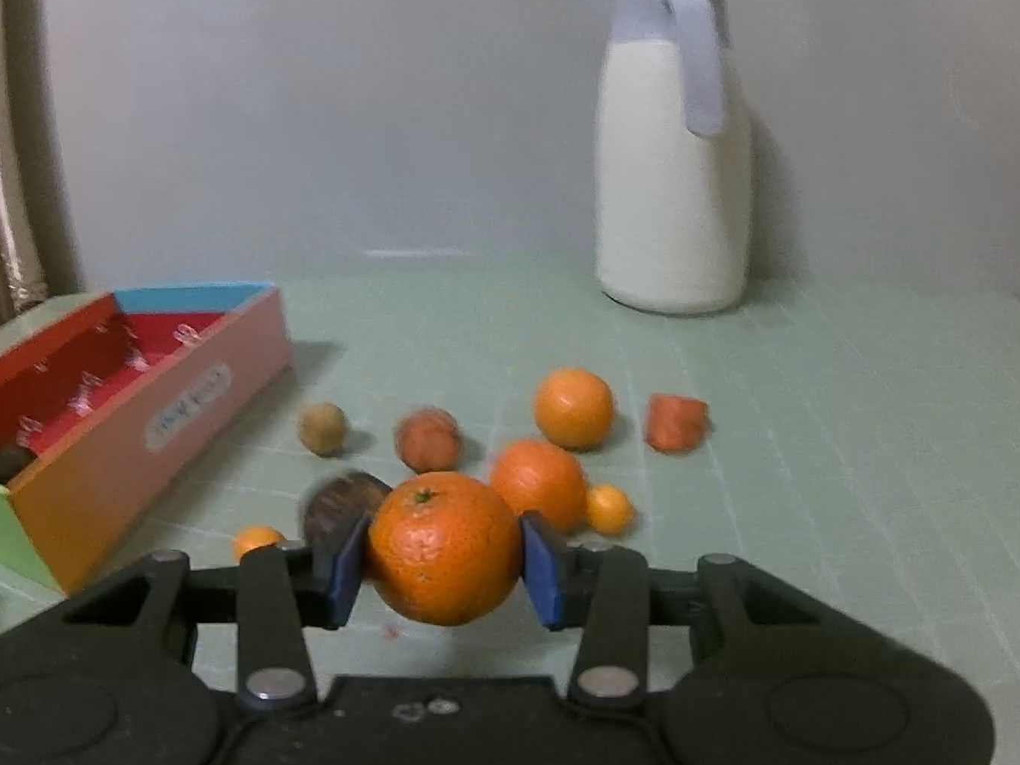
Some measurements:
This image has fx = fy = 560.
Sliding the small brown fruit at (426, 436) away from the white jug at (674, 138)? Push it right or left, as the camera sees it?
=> Left.
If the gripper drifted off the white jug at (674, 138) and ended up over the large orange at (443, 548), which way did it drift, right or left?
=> Left.
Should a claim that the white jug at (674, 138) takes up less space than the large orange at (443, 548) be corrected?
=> Yes.
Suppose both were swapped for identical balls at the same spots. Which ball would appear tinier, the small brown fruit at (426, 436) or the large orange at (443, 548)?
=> The small brown fruit.
